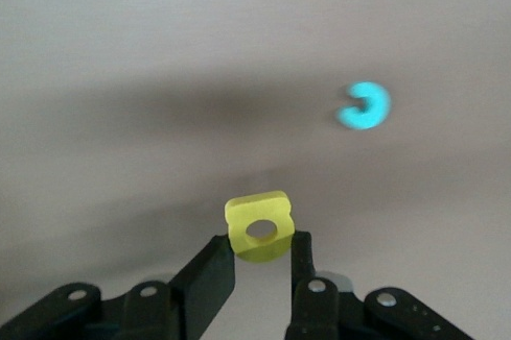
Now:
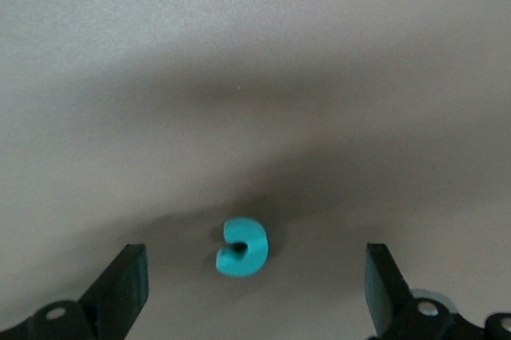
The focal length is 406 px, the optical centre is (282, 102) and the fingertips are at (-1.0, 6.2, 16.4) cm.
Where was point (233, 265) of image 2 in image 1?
[357, 117]
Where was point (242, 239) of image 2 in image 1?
[371, 95]
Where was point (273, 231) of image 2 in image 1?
[395, 92]
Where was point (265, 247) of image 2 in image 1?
[387, 105]
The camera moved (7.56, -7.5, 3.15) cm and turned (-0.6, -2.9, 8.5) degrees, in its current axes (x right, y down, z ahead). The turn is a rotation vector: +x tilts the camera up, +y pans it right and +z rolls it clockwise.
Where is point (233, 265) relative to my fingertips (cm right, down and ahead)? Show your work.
Same point in image 1: (357, 117)
Lens distortion: small
Corrected for the turn = (357, 117) rotated by (0.6, 2.9, -8.5) degrees = (379, 100)
Parallax in y = 100 − 265 = -165 px
Pixels from centre = 100 − 102 = -2 px
Depth = (focal length × move down − pixels from centre × move ahead) ÷ parallax = (406 × (-7.5) − (-2) × 3.15) ÷ (-165) = (-3045 − (-6.3)) ÷ (-165) = -3038.7 ÷ (-165) = 18.4 cm
Right of the camera = (x − centre x) × depth ÷ focal length = (233 − 282) × 18.4 ÷ 406 = -2.2 cm
Down from the camera = (y − centre y) × depth ÷ focal length = (265 − 102) × 18.4 ÷ 406 = 7.4 cm
From the fingertips = (right, down, depth) − fingertips = (-2.2, 7.4, 18.4) − (-1.0, 6.2, 16.4) = (-1.2, 1.2, 2.0) cm
Would closing now pinch that exact spot? no
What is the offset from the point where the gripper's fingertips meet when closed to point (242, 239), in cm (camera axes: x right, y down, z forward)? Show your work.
Same point in image 1: (371, 95)
Lens distortion: small
Corrected for the turn = (371, 95) rotated by (0.6, 2.9, -8.5) degrees = (390, 76)
Parallax in y = 76 − 239 = -163 px
Pixels from centre = 76 − 102 = -26 px
Depth = (focal length × move down − pixels from centre × move ahead) ÷ parallax = (406 × (-7.5) − (-26) × 3.15) ÷ (-163) = (-3045 − (-81.9)) ÷ (-163) = -2963.1 ÷ (-163) = 18.2 cm
Right of the camera = (x − centre x) × depth ÷ focal length = (242 − 282) × 18.2 ÷ 406 = -1.8 cm
Down from the camera = (y − centre y) × depth ÷ focal length = (239 − 102) × 18.2 ÷ 406 = 6.1 cm
From the fingertips = (right, down, depth) − fingertips = (-1.8, 6.1, 18.2) − (-1.0, 6.2, 16.4) = (-0.8, -0.1, 1.8) cm
Would closing now pinch that exact spot? no
